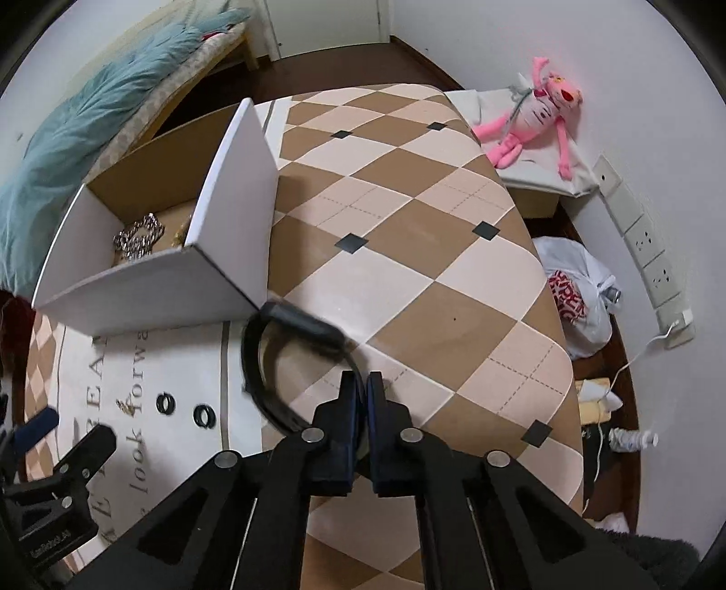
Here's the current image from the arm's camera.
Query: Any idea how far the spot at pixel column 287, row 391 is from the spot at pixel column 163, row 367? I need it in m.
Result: 0.089 m.
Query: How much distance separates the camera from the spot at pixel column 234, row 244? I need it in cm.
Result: 11.4 cm.
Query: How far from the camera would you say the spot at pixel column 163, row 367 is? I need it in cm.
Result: 14.2 cm.
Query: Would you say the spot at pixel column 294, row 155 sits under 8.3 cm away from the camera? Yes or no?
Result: No.
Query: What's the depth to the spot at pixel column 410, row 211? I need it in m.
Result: 0.168 m.
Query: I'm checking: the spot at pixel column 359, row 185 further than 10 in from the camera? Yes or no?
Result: No.
